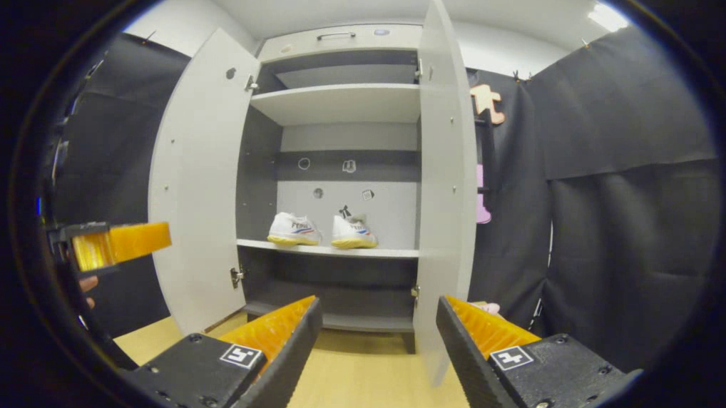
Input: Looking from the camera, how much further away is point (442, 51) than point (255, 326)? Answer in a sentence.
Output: My estimate is 161 mm.
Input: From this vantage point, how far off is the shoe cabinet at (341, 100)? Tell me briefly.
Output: Somewhere near 581 mm.
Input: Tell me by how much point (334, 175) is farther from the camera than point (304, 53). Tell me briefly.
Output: Around 270 mm, I think.
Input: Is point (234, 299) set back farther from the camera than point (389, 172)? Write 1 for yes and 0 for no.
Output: 0
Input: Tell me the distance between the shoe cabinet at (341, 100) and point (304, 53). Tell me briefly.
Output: Looks like 215 mm.
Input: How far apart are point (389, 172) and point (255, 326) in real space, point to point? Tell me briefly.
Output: About 698 mm apart.
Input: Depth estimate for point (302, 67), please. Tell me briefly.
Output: Roughly 592 mm.
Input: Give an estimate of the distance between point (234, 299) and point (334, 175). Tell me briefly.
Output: 545 mm or so.
